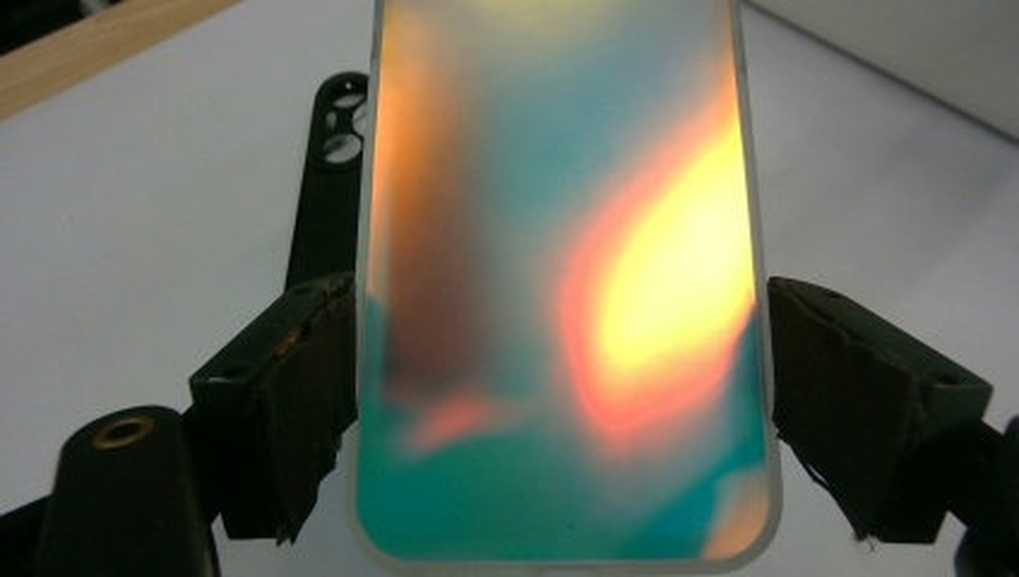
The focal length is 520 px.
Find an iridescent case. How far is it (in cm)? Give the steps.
Location: (568, 448)
Edges: (361, 284), (760, 284)
Span in the image = 760 - 361 = 399 px
Real span ≈ 6.6 cm
Distance = focal length · real span / span in the image = 520 · 6.6 / 399 = 8.6 cm
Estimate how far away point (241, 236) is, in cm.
22.0
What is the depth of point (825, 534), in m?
0.157
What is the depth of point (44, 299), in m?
0.209
